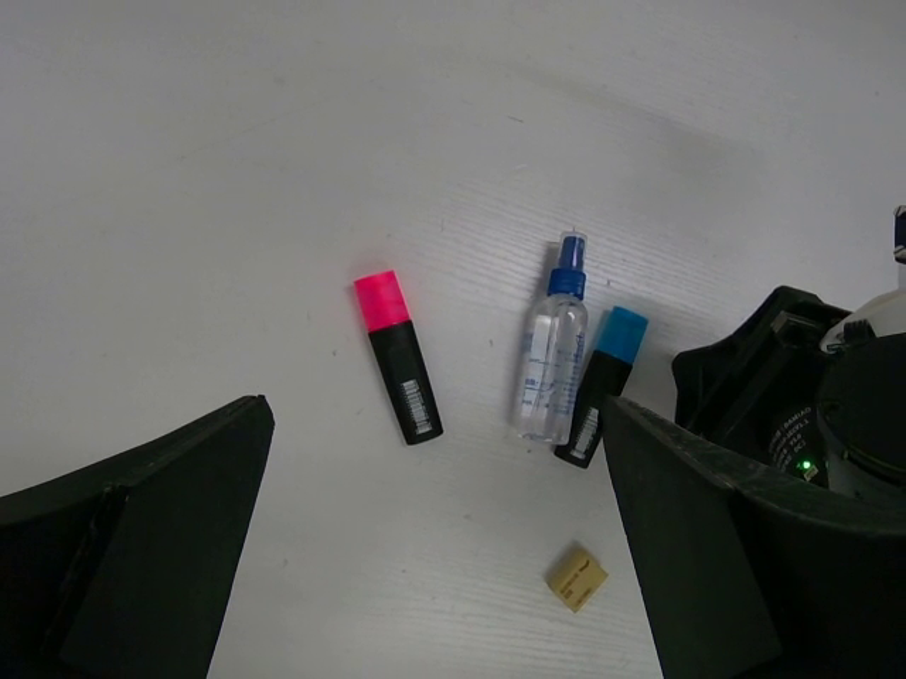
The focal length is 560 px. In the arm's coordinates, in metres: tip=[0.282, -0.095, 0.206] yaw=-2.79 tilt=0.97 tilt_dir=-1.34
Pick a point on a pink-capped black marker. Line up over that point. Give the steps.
Pink-capped black marker: pixel (391, 331)
Where the gripper would land: (396, 398)
Offset right in the image ~ -0.004 m
Offset up in the image ~ 0.039 m
Image right, in the arm's axes = (cos(yaw), sin(yaw)) = (cos(-2.79), sin(-2.79)) = (-0.939, -0.344)
Image up, in the arm's axes = (-sin(yaw), cos(yaw)) = (0.344, -0.939)
Move = offset right * image right + offset up * image up = -0.004 * (-0.939, -0.344) + 0.039 * (0.344, -0.939) = (0.017, -0.035) m
Goal = tip + move = (0.282, -0.095) + (0.017, -0.035) = (0.299, -0.130) m
Length of the move = sqrt(0.017**2 + (-0.035)**2) = 0.039 m
Lined up before moving (within 0.02 m)? 0.039 >= 0.02, so no
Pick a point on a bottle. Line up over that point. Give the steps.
Bottle: pixel (558, 318)
Where the gripper would land: (396, 398)
Offset right in the image ~ 0.097 m
Offset up in the image ~ 0.047 m
Image right, in the arm's axes = (cos(yaw), sin(yaw)) = (cos(-2.79), sin(-2.79)) = (-0.939, -0.344)
Image up, in the arm's axes = (-sin(yaw), cos(yaw)) = (0.344, -0.939)
Move = offset right * image right + offset up * image up = 0.097 * (-0.939, -0.344) + 0.047 * (0.344, -0.939) = (-0.075, -0.078) m
Goal = tip + move = (0.282, -0.095) + (-0.075, -0.078) = (0.207, -0.173) m
Length of the move = sqrt((-0.075)**2 + (-0.078)**2) = 0.108 m
Lined up before moving (within 0.02 m)? 0.108 >= 0.02, so no
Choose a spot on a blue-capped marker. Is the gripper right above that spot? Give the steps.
Blue-capped marker: pixel (615, 354)
Where the gripper would land: (396, 398)
Offset right in the image ~ 0.137 m
Offset up in the image ~ 0.025 m
Image right, in the arm's axes = (cos(yaw), sin(yaw)) = (cos(-2.79), sin(-2.79)) = (-0.939, -0.344)
Image up, in the arm's axes = (-sin(yaw), cos(yaw)) = (0.344, -0.939)
Move = offset right * image right + offset up * image up = 0.137 * (-0.939, -0.344) + 0.025 * (0.344, -0.939) = (-0.120, -0.071) m
Goal = tip + move = (0.282, -0.095) + (-0.120, -0.071) = (0.162, -0.166) m
Length of the move = sqrt((-0.120)**2 + (-0.071)**2) = 0.139 m
Lined up (within 0.02 m)? 0.139 >= 0.02, so no
